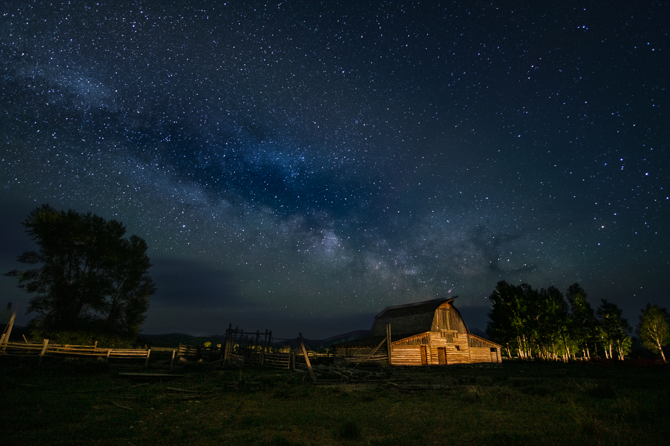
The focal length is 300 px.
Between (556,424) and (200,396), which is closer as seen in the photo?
(556,424)

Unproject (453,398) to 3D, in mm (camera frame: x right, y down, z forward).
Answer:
(4951, 7385, 12617)

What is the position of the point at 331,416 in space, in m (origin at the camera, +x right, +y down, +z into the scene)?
(-0.12, 6.25, 9.70)

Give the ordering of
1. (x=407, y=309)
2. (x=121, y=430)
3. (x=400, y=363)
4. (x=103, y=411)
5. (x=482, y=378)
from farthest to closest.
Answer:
(x=407, y=309) > (x=400, y=363) > (x=482, y=378) > (x=103, y=411) > (x=121, y=430)

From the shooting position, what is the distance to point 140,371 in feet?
72.9

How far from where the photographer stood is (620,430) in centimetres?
716

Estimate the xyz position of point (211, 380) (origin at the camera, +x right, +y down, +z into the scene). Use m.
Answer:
(-7.85, 10.06, 19.19)

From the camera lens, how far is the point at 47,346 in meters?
23.2

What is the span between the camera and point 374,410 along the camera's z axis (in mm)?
10703

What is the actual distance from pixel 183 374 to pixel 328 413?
17005mm

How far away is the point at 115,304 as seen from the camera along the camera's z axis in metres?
37.1

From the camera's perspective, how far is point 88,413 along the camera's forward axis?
9.36 m

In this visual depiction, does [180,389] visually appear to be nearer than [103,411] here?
No

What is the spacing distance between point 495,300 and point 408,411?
203 ft

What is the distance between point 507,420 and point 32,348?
31441 mm

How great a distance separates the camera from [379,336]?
38844 mm

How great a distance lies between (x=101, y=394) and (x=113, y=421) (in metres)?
5.72

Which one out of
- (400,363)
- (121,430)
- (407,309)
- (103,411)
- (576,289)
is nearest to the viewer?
(121,430)

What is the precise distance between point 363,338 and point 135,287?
30.8 m

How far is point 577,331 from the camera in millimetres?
49562

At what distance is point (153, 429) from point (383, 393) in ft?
33.4

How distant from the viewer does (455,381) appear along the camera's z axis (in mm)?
18641

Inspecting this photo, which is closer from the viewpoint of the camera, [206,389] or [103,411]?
[103,411]
